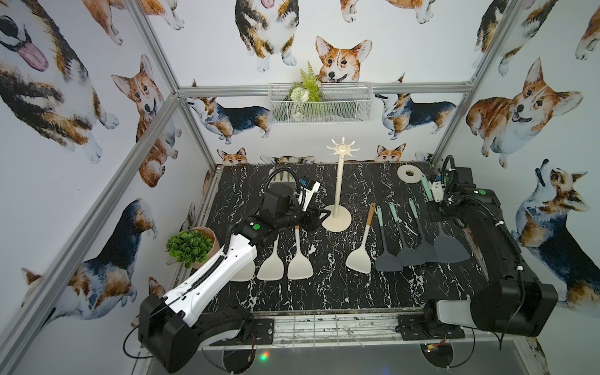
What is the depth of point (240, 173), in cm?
121.1
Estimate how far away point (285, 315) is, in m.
0.803
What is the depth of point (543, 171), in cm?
69.5
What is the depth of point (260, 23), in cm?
78.4
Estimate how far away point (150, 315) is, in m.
0.393
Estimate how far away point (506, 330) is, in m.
0.433
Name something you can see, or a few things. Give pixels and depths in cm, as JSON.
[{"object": "grey turner mint handle", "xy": [405, 256], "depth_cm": 92.2}, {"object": "cream slotted turner wooden handle", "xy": [360, 260], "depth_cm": 88.9}, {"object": "cream spoon wooden handle", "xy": [246, 273], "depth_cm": 84.5}, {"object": "cream spatula wooden handle", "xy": [272, 268], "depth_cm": 87.0}, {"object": "white tape roll", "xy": [407, 173], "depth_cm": 119.0}, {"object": "fern and white flower", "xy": [308, 90], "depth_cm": 83.1}]
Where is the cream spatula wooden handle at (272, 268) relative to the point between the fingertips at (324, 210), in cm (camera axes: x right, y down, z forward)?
-18.8, 23.0, 13.2
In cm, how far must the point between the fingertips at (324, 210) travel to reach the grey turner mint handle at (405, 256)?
42.5
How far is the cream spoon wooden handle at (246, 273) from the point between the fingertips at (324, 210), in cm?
38.4
